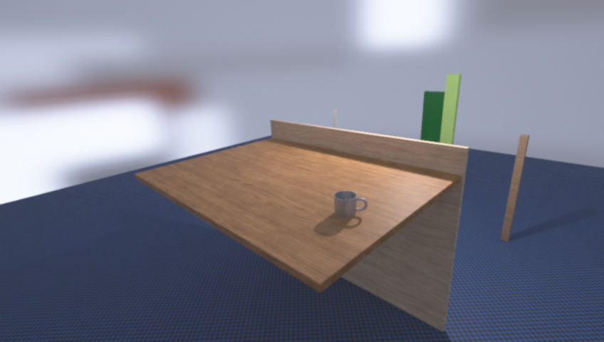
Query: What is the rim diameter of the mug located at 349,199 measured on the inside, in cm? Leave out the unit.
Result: 8.1
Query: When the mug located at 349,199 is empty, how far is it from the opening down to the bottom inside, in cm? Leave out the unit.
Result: 7.1
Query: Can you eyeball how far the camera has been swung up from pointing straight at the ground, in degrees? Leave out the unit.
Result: 71
